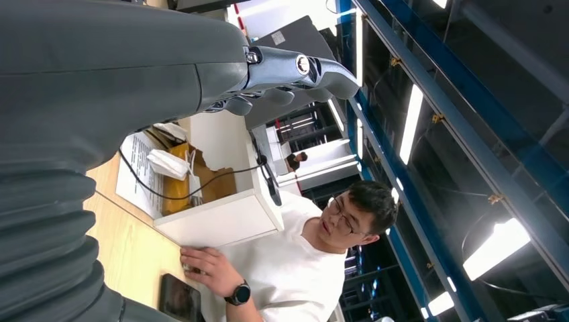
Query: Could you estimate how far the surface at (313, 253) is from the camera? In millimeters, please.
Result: 869 millimeters.
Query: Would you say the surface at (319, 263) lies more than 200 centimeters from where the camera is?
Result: No.
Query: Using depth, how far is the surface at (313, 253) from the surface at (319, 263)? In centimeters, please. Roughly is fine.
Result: 3 centimeters.
